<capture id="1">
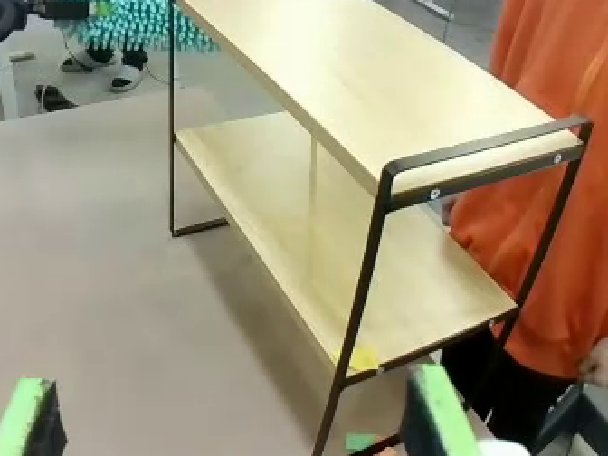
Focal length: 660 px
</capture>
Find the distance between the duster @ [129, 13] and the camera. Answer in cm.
79.6 centimeters.
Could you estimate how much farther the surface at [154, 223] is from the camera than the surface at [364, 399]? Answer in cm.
20.7 centimeters.
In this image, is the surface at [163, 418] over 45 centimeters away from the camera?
Yes.
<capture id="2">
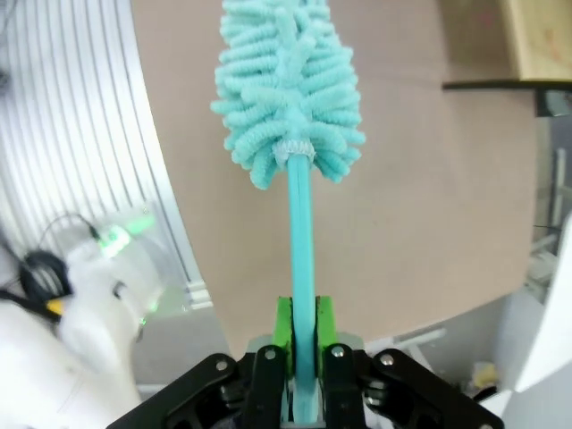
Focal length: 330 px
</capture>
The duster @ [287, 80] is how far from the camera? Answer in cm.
13.7 centimeters.
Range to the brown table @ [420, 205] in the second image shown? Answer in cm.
43.2 centimeters.
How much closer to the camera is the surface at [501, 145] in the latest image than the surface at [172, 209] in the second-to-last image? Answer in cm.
46.5 centimeters.
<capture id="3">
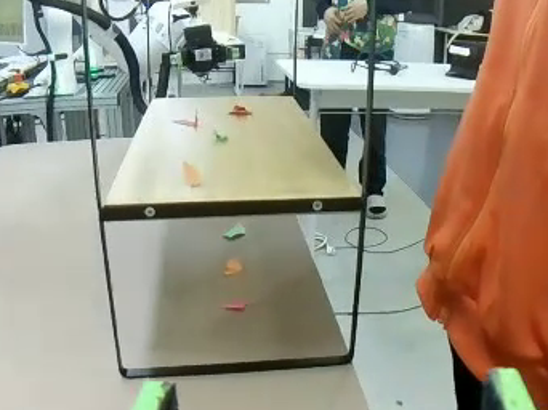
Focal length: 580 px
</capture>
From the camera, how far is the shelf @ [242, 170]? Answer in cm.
48.7 centimeters.
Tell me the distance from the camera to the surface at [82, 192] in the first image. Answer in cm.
93.2 centimeters.
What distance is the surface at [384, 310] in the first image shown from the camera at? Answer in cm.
55.4 centimeters.
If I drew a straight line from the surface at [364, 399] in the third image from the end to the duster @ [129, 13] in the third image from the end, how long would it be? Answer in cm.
55.0 centimeters.
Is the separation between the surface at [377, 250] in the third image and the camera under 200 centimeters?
No.
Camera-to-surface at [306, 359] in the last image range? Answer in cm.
50.1 centimeters.
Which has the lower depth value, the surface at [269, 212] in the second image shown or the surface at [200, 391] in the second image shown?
The surface at [200, 391] in the second image shown.
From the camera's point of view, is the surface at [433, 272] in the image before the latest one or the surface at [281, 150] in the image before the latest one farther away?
The surface at [433, 272] in the image before the latest one.
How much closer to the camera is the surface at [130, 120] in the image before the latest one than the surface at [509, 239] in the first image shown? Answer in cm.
12.6 centimeters.
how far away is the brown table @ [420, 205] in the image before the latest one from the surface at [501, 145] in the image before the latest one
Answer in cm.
16.3 centimeters.
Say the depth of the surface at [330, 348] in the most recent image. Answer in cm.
51.2 centimeters.
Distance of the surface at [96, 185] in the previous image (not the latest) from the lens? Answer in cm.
55.4 centimeters.
